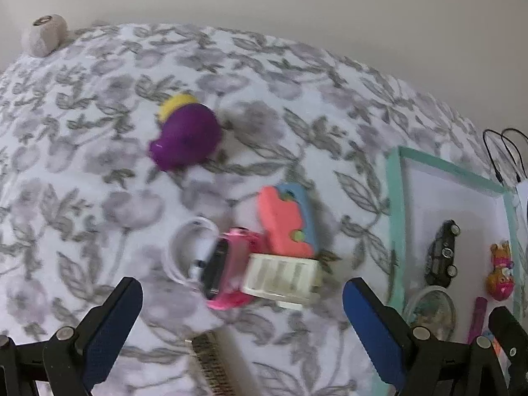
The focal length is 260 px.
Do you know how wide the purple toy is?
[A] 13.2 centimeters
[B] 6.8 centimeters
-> B
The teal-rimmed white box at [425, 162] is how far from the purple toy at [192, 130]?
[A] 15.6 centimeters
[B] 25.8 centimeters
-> B
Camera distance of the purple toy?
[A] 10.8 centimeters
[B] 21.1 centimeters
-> B
